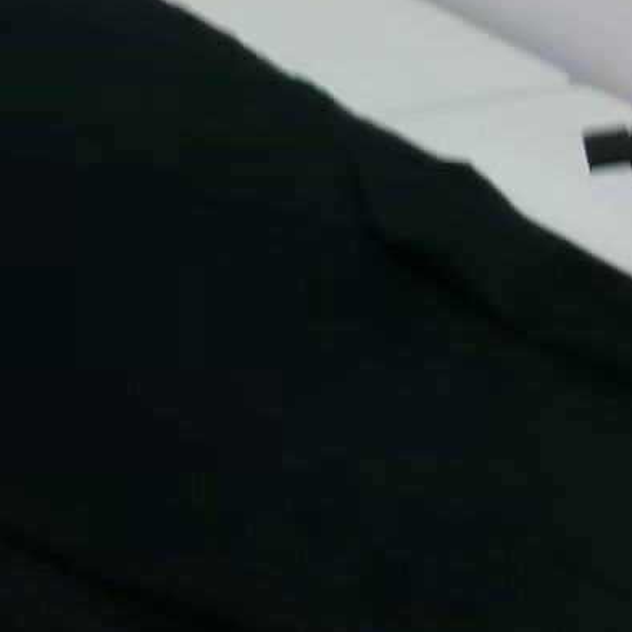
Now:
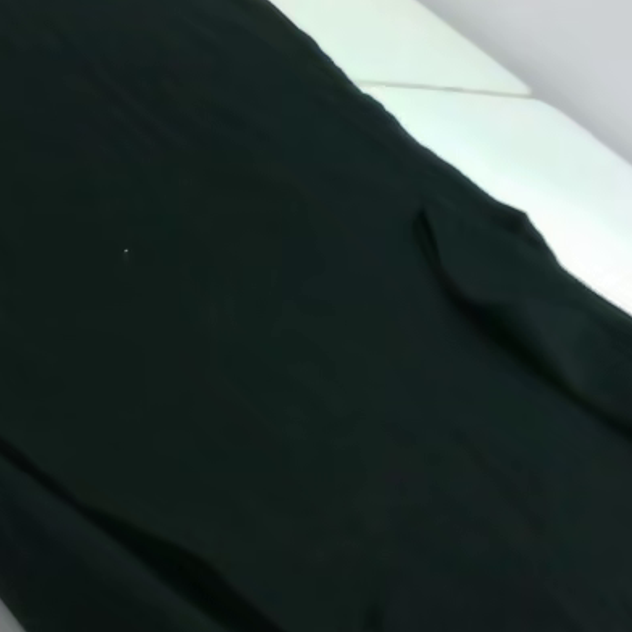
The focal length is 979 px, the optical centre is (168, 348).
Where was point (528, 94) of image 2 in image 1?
[567, 81]
